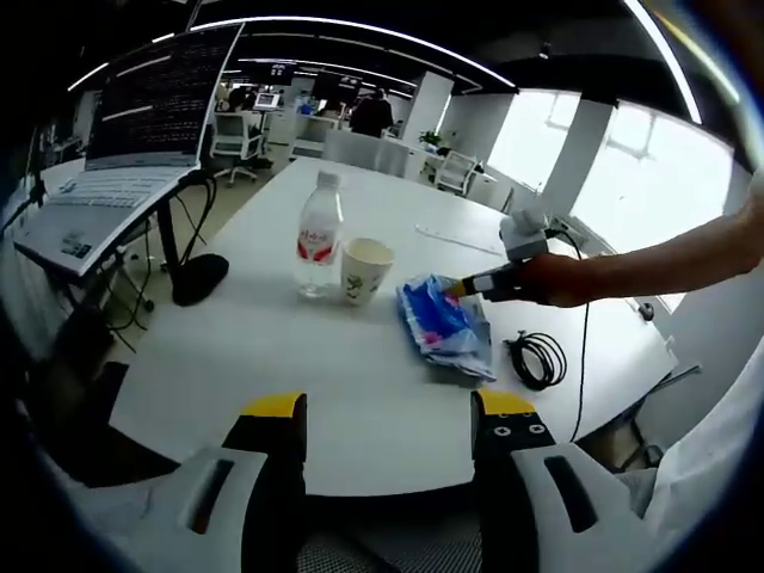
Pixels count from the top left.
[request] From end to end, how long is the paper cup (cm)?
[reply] 9.5
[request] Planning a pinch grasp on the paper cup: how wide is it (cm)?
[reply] 6.2
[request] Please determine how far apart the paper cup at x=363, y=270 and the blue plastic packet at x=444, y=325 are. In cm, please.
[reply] 13.2
